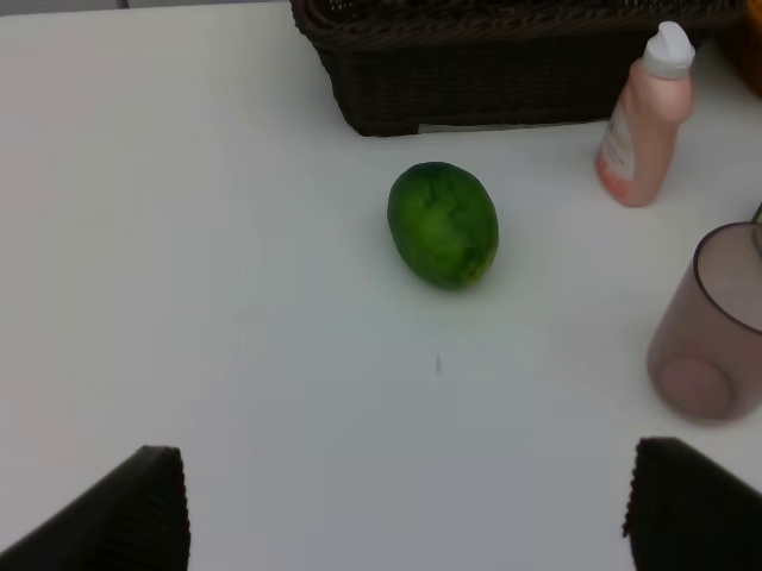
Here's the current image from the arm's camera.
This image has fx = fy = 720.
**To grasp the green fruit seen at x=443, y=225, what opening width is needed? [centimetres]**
6.4 centimetres

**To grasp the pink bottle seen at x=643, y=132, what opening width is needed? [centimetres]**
4.1 centimetres

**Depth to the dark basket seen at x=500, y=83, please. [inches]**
19.5 inches

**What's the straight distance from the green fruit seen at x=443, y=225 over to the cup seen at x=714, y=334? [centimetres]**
15.6 centimetres

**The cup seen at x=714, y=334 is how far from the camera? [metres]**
0.337 metres

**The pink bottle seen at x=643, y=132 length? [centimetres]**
11.7 centimetres

